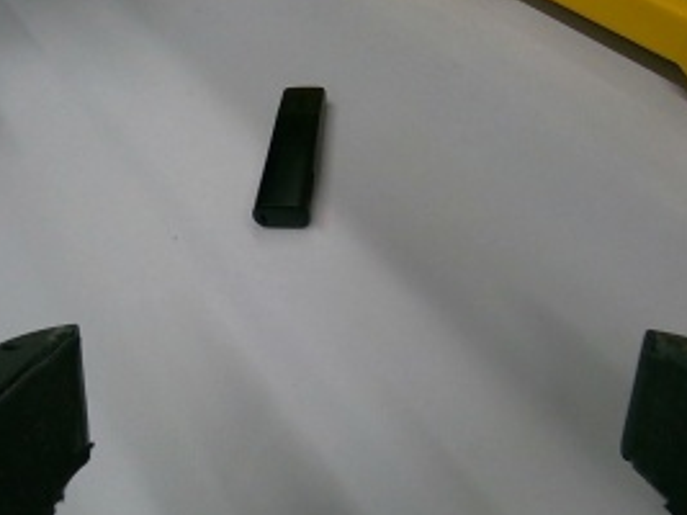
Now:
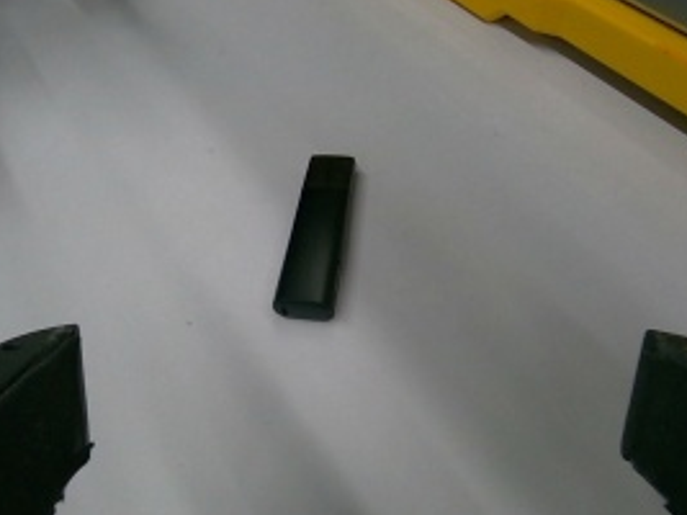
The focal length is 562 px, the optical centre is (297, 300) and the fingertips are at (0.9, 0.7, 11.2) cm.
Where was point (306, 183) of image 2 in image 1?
[280, 113]
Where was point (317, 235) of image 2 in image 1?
[292, 150]
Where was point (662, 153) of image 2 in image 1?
[603, 72]
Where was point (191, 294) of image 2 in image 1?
[175, 214]
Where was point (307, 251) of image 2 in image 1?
[283, 165]
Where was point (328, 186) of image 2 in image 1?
[300, 112]
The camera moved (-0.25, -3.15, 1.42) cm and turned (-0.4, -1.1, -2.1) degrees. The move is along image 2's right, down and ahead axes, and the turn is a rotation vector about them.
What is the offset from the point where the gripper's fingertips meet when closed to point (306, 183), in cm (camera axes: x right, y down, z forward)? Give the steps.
In image 1: (280, 113)
Lens distortion: small
Without the rotation = (280, 113) rotated by (0.4, 1.1, 2.1) degrees = (298, 108)
Parallax in y = 108 - 183 = -75 px
Pixels from centre = 108 - 300 = -192 px
Depth = (focal length * move down - pixels from centre * move ahead) / parallax = (562 * (-3.15) - (-192) * 1.42) / (-75) = (-1770.3 - (-272.64)) / (-75) = -1497.66 / (-75) = 20.0 cm
Right of the camera = (x - centre x) * depth / focal length = (306 - 297) * 20.0 / 562 = 0.3 cm
Down from the camera = (y - centre y) * depth / focal length = (183 - 300) * 20.0 / 562 = -4.2 cm
Offset = (right, down, depth) - fingertips = (0.3, -4.2, 20.0) - (0.9, 0.7, 11.2) = (-0.6, -4.9, 8.8) cm
Would the fingertips close on that exact spot? no
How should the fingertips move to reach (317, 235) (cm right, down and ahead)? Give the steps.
In image 1: (292, 150)
Lens distortion: small
Without the rotation = (292, 150) rotated by (0.4, 1.1, 2.1) degrees = (308, 146)
Parallax in y = 146 - 235 = -89 px
Pixels from centre = 146 - 300 = -154 px
Depth = (focal length * move down - pixels from centre * move ahead) / parallax = (562 * (-3.15) - (-154) * 1.42) / (-89) = (-1770.3 - (-218.68)) / (-89) = -1551.62 / (-89) = 17.4 cm
Right of the camera = (x - centre x) * depth / focal length = (317 - 297) * 17.4 / 562 = 0.6 cm
Down from the camera = (y - centre y) * depth / focal length = (235 - 300) * 17.4 / 562 = -2.0 cm
Offset = (right, down, depth) - fingertips = (0.6, -2.0, 17.4) - (0.9, 0.7, 11.2) = (-0.3, -2.7, 6.2) cm
Would the fingertips close on that exact spot? no
